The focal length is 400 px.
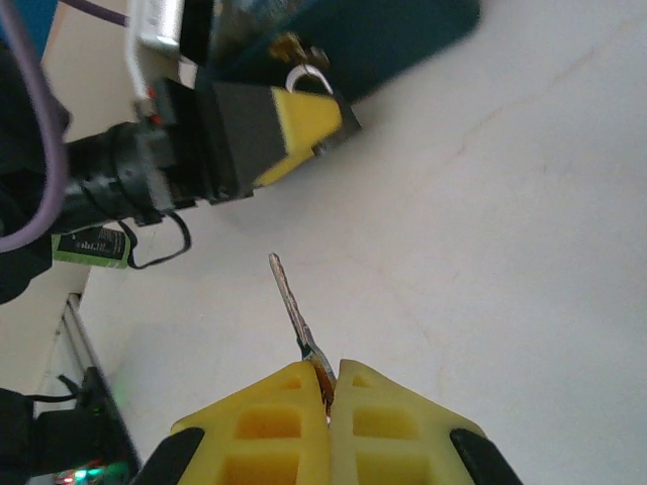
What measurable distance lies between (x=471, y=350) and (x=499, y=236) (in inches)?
2.13

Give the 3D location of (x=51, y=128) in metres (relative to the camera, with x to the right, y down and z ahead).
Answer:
(-0.131, -0.055, 0.190)

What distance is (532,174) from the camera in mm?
180

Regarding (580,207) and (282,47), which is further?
(282,47)

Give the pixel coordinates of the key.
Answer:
(289, 294)

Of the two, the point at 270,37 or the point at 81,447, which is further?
the point at 81,447

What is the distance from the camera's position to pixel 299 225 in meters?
0.29

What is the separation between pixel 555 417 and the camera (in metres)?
0.15

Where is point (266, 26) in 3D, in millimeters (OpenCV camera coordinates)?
(-31, -121, 222)

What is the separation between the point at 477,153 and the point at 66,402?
0.63 m

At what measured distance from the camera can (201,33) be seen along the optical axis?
236 millimetres

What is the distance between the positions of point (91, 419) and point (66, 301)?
32.4 cm

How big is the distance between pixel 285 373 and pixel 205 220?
32.6 centimetres

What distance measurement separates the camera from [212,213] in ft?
1.25

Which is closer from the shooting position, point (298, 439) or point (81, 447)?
point (298, 439)

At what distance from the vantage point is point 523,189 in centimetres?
18.1

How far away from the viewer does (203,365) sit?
34.1 cm

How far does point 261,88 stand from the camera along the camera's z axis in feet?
0.68

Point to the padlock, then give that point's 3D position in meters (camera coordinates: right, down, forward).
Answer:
(307,79), at (-0.008, -0.094, 0.227)
